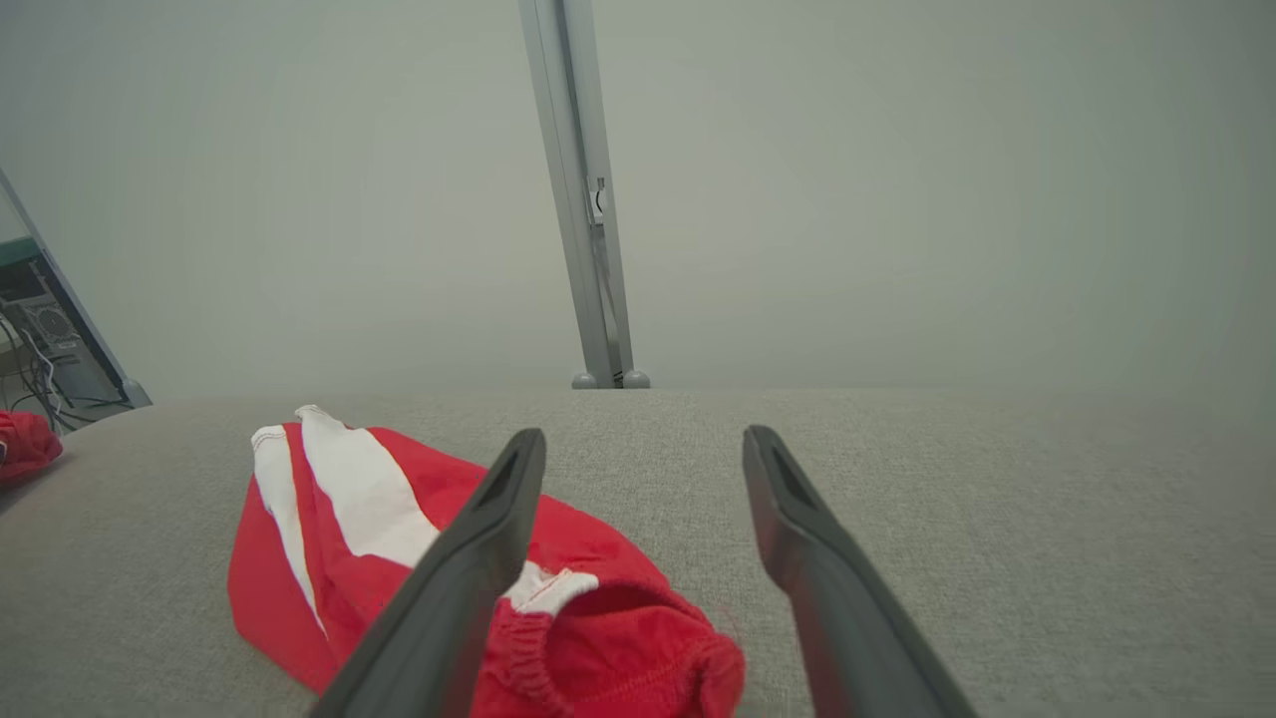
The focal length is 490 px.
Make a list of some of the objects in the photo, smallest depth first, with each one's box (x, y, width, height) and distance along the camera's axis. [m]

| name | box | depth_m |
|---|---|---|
| red and white garment | [228, 406, 516, 311] | 0.225 |
| metal frame post | [519, 0, 131, 388] | 0.527 |

